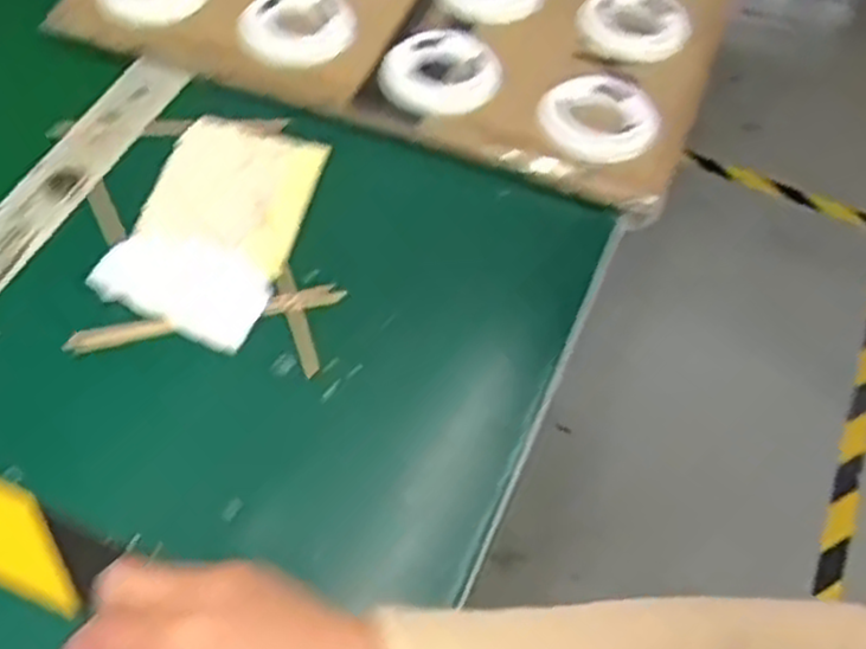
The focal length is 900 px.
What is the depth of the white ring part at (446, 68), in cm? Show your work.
Opposite edges: (377, 75), (501, 74)
Actual size ≈ 8.2 cm
Size in pixels = √((501 - 377)² + (75 - 74)²) = 124 px
Depth = focal length × actual size / size in pixels = 900 × 8.2 / 124 = 59.5 cm
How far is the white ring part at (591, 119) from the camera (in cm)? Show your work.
Opposite edges: (537, 118), (660, 118)
Actual size ≈ 7.9 cm
Size in pixels = 660 - 537 = 123 px
Depth = focal length × actual size / size in pixels = 900 × 7.9 / 123 = 57.8 cm
